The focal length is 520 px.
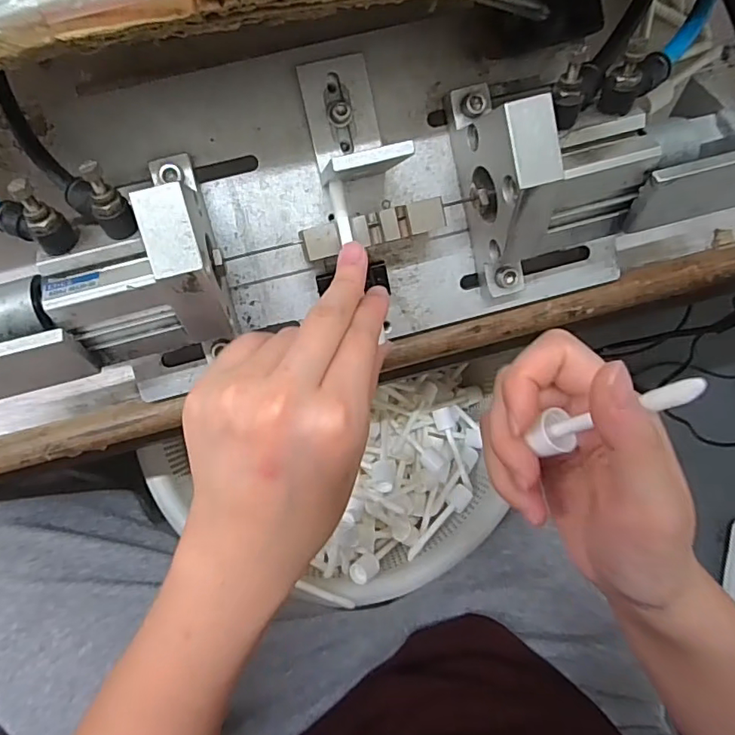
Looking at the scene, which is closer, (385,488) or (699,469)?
(385,488)

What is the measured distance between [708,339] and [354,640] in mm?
1057

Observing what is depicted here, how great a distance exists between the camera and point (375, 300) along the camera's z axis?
0.784 ft

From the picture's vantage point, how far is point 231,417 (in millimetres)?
187

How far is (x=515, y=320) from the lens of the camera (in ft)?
1.01

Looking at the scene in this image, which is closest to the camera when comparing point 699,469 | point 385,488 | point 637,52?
point 637,52

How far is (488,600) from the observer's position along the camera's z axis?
43.8 cm

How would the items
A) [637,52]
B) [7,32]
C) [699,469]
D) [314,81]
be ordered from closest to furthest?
1. [7,32]
2. [637,52]
3. [314,81]
4. [699,469]

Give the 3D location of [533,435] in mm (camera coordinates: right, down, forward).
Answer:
(69, 28, 231)

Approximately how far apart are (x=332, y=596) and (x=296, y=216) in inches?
12.84

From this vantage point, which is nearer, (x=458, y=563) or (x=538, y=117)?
(x=538, y=117)

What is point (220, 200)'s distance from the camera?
259 mm

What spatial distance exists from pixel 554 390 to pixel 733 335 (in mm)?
1137

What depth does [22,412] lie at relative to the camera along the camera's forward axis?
0.28 metres

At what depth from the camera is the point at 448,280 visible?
11.49 inches

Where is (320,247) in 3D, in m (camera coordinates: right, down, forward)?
(-0.024, -0.058, 0.242)

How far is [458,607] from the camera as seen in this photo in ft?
1.42

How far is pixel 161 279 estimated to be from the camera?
0.20m

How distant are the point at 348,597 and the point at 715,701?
0.849 ft

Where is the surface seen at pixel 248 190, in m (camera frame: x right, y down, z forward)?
(-0.064, -0.094, 0.260)

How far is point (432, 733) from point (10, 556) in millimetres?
290

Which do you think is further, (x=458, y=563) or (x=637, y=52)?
(x=458, y=563)

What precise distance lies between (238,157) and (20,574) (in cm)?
30.8
